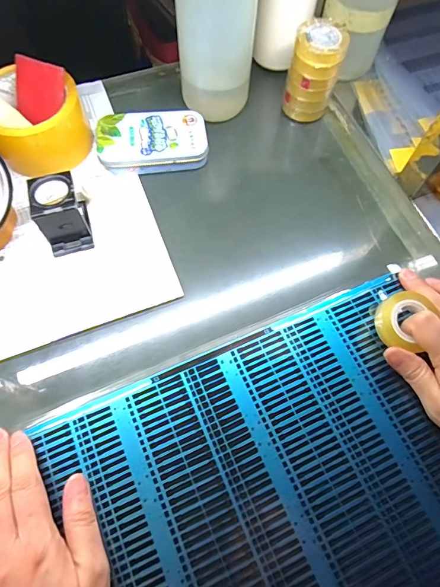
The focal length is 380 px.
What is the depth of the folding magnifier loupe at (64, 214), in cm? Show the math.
Opposite edges: (50, 175), (66, 255)
Physical size ≈ 7.3 cm
Size in the image = √((66 − 50)² + (255 − 175)²) = 82 px
Depth = focal length × physical size ÷ size in the image = 380 × 7.3 ÷ 82 = 33.8 cm
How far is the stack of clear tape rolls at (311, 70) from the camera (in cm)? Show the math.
Opposite edges: (328, 19), (299, 122)
Physical size ≈ 11.2 cm
Size in the image = √((328 − 299)² + (122 − 19)²) = 107 px
Depth = focal length × physical size ÷ size in the image = 380 × 11.2 ÷ 107 = 39.8 cm
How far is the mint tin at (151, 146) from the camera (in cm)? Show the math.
Opposite edges: (95, 146), (207, 139)
Physical size ≈ 11.5 cm
Size in the image = √((207 − 95)² + (146 − 139)²) = 112 px
Depth = focal length × physical size ÷ size in the image = 380 × 11.5 ÷ 112 = 39.0 cm
